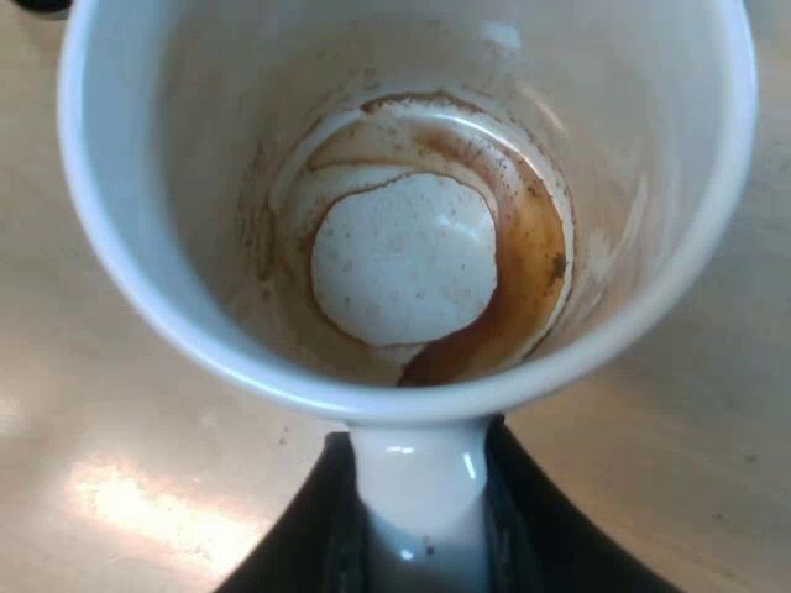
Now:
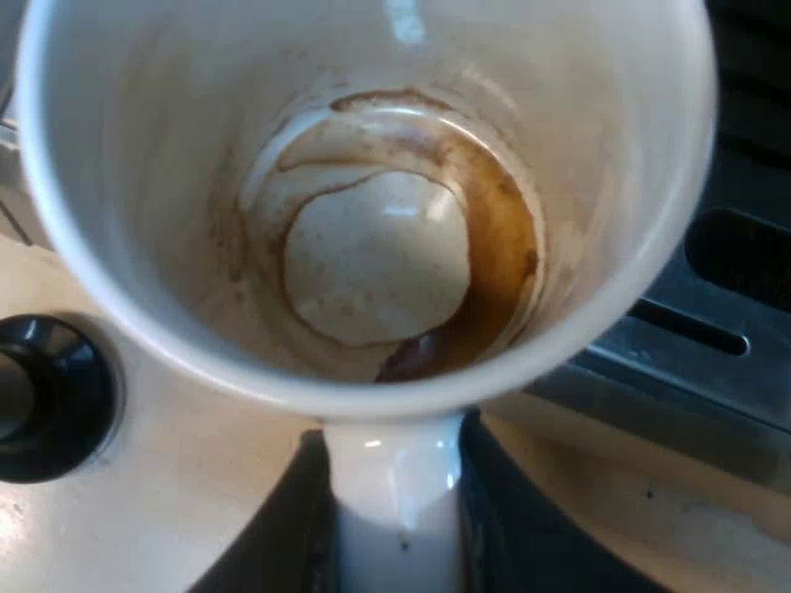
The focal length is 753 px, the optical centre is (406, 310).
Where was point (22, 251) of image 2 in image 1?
out of view
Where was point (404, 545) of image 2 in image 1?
moved
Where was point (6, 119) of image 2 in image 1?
out of view
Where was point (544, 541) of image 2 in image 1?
on the gripper
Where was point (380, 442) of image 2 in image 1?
moved
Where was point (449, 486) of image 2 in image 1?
moved
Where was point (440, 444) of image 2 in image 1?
moved
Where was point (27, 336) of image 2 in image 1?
out of view
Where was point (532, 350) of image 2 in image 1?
moved
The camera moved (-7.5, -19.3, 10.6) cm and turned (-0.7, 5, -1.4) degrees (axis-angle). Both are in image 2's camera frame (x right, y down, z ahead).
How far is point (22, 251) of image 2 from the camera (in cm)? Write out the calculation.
In image 1: out of view, so can't triangulate
Depth ≈ 24.8 cm
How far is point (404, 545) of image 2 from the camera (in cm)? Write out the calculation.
In image 1: it moved, so can't triangulate
Depth ≈ 9.5 cm
